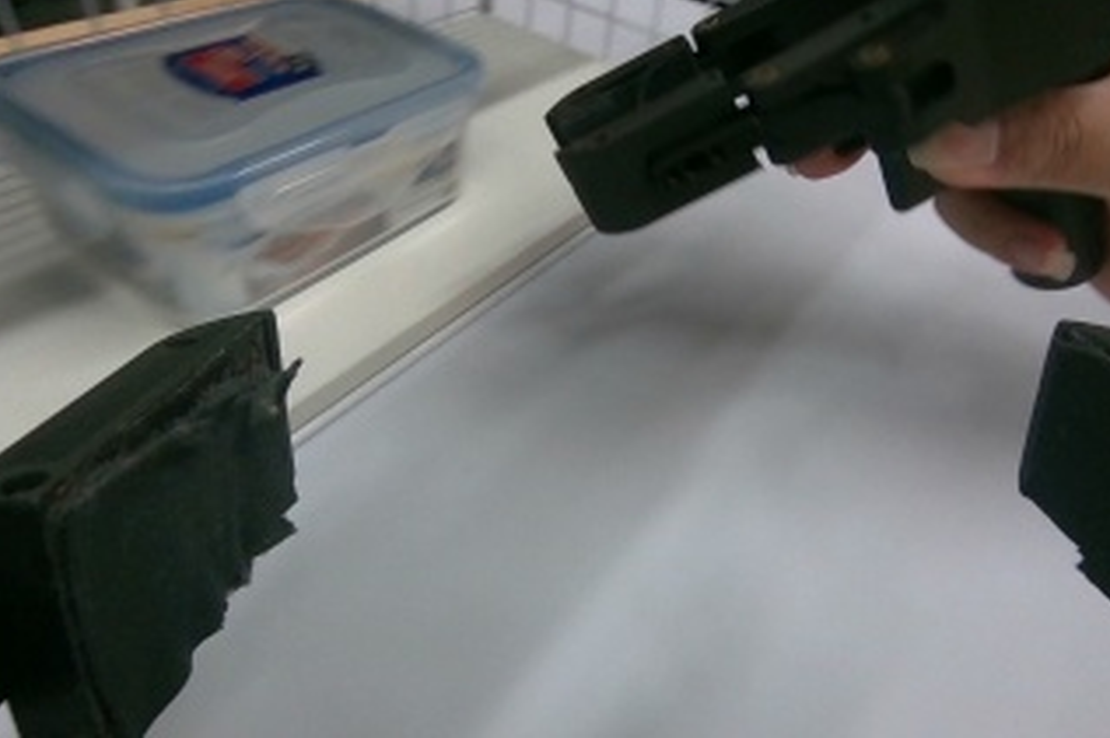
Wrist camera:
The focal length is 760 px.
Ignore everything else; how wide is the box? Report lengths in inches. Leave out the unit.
5
